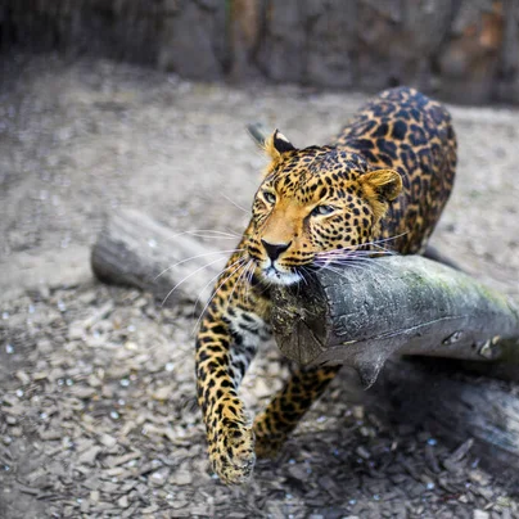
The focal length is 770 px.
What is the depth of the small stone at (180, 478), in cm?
386.1
